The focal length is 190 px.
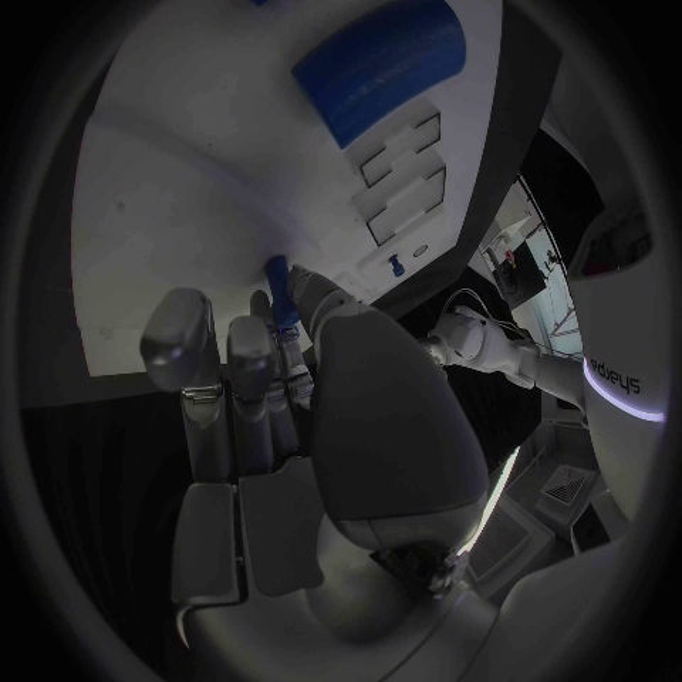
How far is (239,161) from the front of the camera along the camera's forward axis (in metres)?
0.06

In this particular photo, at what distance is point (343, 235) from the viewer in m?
0.15

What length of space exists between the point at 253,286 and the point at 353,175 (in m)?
0.10

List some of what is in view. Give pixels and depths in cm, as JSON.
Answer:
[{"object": "blue peg", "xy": [279, 289], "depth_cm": 12.0}]

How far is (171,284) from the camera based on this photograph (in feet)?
0.29

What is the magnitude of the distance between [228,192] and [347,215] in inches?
3.50

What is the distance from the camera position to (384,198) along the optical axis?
0.11 meters

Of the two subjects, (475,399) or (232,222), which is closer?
(232,222)

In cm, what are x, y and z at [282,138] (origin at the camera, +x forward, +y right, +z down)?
(6.5, -2.4, -7.2)

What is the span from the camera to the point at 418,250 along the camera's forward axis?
232 mm

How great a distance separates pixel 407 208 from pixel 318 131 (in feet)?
0.27

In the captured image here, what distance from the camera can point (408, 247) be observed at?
213 millimetres

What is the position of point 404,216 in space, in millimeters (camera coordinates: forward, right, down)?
(135, 54, -79)

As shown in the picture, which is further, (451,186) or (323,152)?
(451,186)

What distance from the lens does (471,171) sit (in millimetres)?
125

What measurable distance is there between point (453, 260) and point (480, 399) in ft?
3.55

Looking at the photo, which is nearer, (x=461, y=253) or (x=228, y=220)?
(x=228, y=220)

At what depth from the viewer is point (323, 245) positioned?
15.0cm
